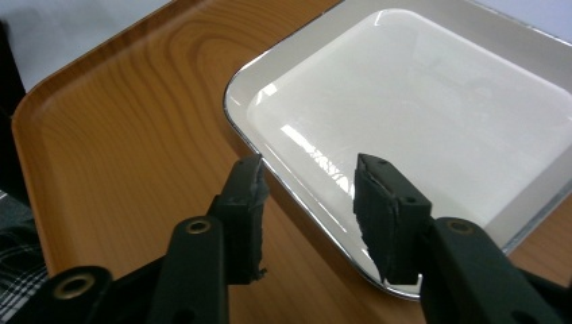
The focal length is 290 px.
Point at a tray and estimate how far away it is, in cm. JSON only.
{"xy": [412, 87], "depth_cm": 16.7}
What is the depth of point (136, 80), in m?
0.21
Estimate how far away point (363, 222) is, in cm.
9.3
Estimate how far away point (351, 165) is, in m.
0.15
